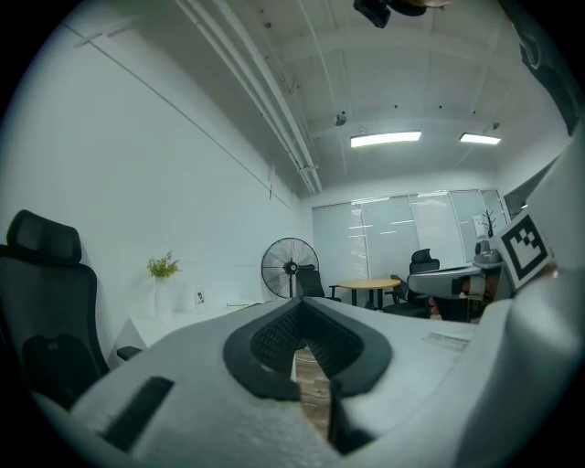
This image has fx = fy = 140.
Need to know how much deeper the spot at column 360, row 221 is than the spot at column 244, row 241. 1.26m
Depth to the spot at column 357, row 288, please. 1.62m
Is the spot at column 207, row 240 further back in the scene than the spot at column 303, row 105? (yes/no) no
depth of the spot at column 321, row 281 2.67m
